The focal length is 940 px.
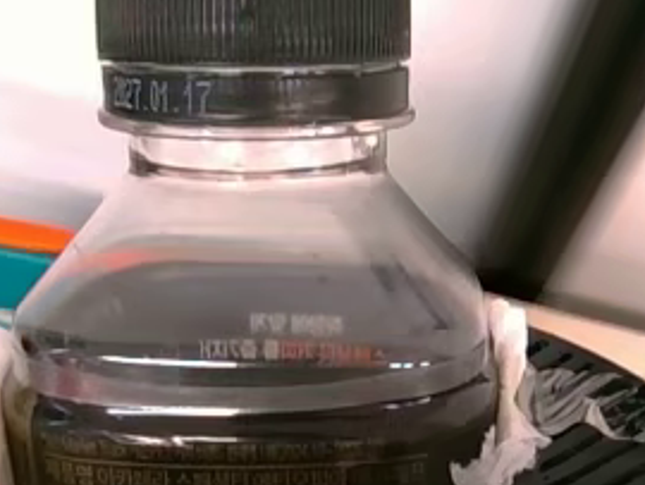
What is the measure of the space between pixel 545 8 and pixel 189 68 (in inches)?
10.66

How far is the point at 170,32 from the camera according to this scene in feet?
0.328

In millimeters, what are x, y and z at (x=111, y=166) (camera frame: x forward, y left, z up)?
(470, 105, 37)

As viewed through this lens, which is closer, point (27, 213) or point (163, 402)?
point (163, 402)

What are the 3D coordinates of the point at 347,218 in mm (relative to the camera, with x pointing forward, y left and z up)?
(106, -3, 3)

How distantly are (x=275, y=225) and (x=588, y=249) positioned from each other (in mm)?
372

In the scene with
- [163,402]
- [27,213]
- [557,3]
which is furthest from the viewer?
[27,213]

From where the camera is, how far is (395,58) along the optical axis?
0.107m

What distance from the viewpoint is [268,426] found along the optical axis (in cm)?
9.1

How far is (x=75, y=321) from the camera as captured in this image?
100 mm

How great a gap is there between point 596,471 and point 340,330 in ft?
0.103

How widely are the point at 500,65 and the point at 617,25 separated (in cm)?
5.3

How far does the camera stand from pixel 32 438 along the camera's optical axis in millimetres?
97

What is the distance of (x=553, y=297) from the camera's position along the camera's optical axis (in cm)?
45.9

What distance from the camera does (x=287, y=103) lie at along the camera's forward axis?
0.101 m

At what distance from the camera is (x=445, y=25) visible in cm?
36.2

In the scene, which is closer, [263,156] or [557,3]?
[263,156]

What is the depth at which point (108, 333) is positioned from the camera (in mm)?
98

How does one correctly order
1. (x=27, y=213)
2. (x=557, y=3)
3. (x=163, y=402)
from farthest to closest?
(x=27, y=213), (x=557, y=3), (x=163, y=402)

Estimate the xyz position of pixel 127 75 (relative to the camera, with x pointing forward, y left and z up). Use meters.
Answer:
(0.104, 0.021, 0.018)

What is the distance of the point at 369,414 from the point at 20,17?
366mm

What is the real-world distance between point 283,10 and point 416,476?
0.050 m
